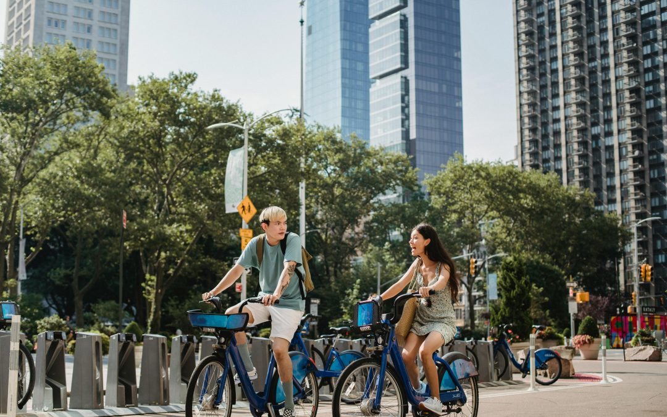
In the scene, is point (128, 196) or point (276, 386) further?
point (128, 196)

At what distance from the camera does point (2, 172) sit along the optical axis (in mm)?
32719

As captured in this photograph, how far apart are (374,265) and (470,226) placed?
26.6 feet

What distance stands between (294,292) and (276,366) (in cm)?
66

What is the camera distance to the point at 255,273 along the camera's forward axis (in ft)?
140

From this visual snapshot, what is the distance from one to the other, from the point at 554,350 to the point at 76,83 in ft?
80.5

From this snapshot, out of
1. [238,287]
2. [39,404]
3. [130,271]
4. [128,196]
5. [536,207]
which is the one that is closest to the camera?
[39,404]

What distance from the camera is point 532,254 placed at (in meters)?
63.1

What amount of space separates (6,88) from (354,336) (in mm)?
31389

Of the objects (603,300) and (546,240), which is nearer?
(546,240)

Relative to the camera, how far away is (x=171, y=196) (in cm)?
3506

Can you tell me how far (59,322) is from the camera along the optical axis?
34312 millimetres

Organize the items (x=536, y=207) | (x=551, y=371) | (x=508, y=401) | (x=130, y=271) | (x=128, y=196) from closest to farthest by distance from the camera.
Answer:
(x=508, y=401) → (x=551, y=371) → (x=128, y=196) → (x=130, y=271) → (x=536, y=207)

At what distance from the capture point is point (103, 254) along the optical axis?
4472cm

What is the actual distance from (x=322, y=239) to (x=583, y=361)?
3074 cm

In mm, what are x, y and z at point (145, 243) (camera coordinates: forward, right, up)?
(33125, -8120, -1520)

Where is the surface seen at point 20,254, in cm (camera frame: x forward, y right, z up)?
(4256, -1739, -254)

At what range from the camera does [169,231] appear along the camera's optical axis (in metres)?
32.2

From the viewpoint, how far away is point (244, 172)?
997 inches

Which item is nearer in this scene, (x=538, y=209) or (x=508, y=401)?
(x=508, y=401)

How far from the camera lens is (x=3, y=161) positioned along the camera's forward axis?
110ft

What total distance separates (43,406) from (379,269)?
43.1m

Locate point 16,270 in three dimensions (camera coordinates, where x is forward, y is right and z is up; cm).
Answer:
(4519, -1864, -364)
